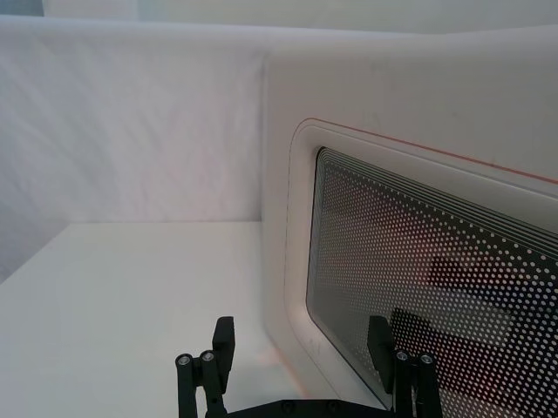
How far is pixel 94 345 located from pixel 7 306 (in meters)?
0.122

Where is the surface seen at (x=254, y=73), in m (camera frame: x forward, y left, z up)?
(0.496, 0.040, 0.195)

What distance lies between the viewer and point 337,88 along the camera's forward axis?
180mm

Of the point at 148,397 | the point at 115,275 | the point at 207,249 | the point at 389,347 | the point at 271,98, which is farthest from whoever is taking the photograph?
the point at 207,249

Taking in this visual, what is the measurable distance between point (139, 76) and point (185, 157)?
12.8 cm

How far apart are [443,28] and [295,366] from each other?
0.593 metres

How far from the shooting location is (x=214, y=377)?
0.150 metres

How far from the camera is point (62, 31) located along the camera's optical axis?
447 millimetres

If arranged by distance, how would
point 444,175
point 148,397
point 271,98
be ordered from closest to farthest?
point 444,175, point 271,98, point 148,397

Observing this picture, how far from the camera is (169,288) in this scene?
409 mm

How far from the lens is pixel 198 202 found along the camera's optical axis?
56.8 centimetres

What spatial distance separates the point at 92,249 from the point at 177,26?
0.327 meters

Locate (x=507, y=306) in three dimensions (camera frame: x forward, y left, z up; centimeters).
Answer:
(12.9, -8.5, -3.7)

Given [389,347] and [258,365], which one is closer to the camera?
[389,347]

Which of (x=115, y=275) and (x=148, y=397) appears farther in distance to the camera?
(x=115, y=275)

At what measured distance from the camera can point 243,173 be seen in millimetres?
559

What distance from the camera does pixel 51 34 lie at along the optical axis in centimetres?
44.6

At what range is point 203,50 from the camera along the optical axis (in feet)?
1.557

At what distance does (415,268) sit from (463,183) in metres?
0.053

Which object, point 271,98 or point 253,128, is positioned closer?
point 271,98

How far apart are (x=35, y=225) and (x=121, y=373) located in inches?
14.82

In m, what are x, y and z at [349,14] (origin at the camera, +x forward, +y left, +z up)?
(0.553, -0.108, 0.314)

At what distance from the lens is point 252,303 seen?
0.389 meters
